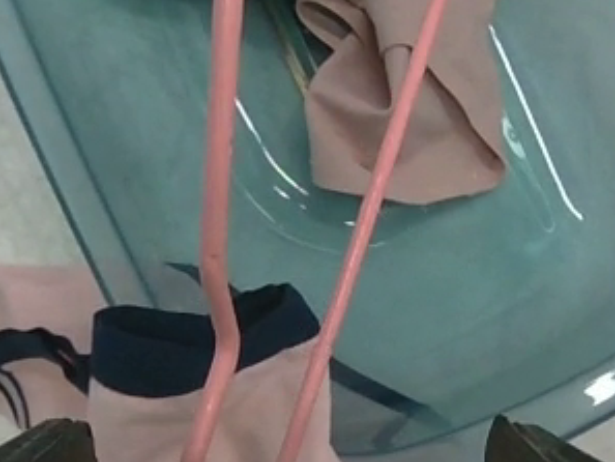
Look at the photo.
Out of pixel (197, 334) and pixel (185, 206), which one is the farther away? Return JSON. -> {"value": "pixel (185, 206)"}
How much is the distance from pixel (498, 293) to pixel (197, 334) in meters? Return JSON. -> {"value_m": 0.187}
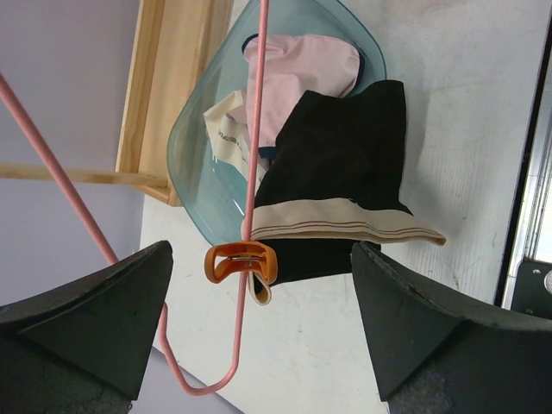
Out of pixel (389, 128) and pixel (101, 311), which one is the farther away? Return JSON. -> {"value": "pixel (389, 128)"}
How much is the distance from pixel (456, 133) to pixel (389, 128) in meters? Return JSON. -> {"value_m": 0.083}
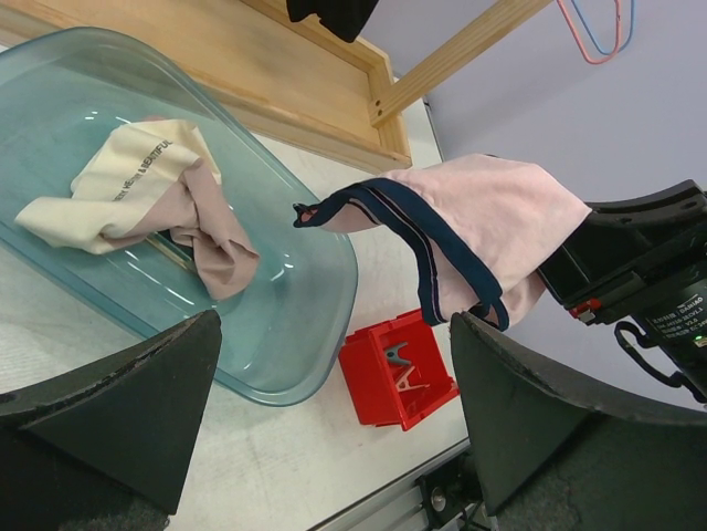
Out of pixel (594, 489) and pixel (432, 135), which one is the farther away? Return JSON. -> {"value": "pixel (432, 135)"}
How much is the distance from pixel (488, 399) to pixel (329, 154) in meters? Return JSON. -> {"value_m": 0.584}
